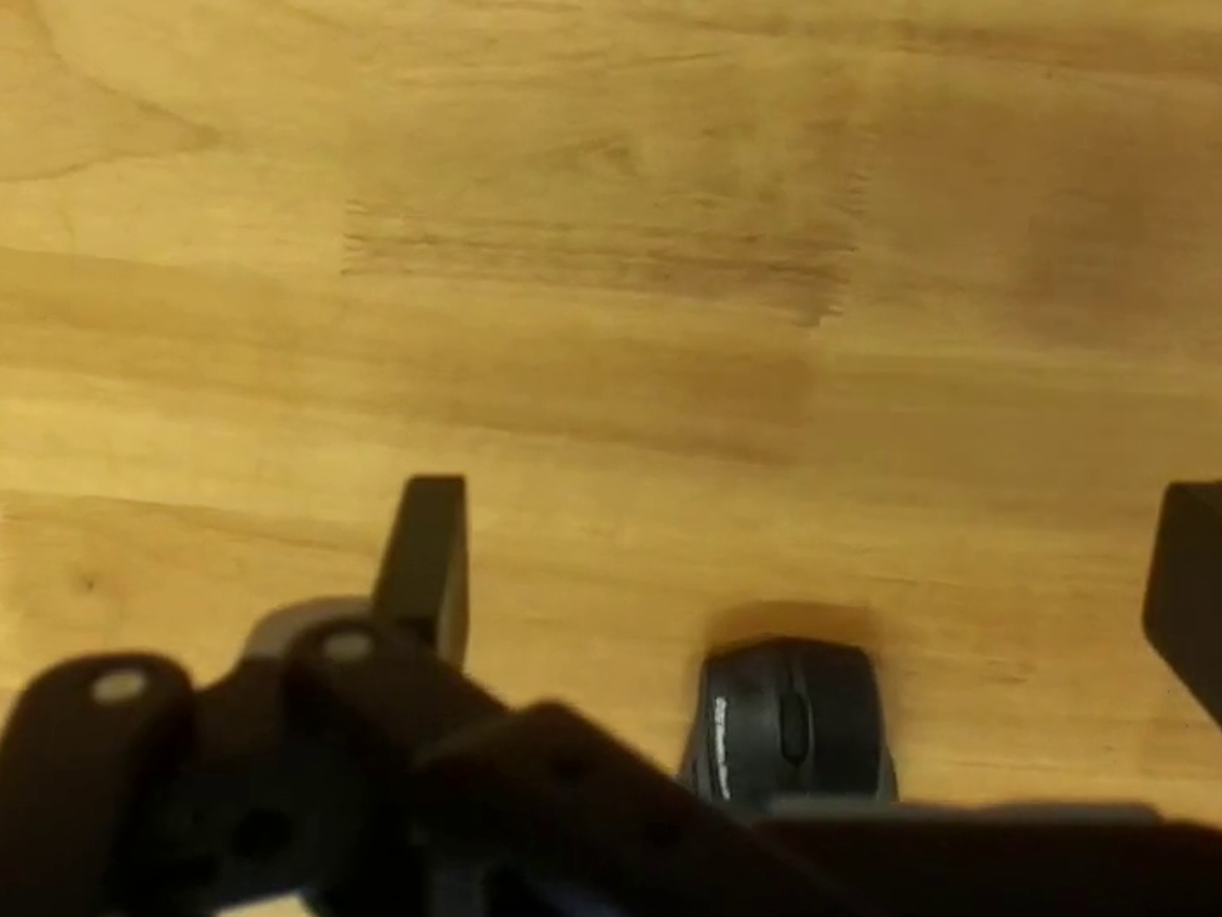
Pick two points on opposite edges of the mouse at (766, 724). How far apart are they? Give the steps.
Real size ≈ 5.9 cm
Endpoints: (690, 732), (883, 714)
Apparent size = √((883 - 690)² + (732 - 714)²) = 194 px
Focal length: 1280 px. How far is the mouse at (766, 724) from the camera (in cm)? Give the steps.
Depth = focal length × real size / apparent size = 1280 × 5.9 / 194 = 38.9 cm
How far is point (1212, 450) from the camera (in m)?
0.369
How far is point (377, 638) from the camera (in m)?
0.116
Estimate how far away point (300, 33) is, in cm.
32.0
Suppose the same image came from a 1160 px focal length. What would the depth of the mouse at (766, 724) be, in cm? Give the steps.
Depth = focal length × real size / apparent size = 1160 × 5.9 / 194 = 35.3 cm
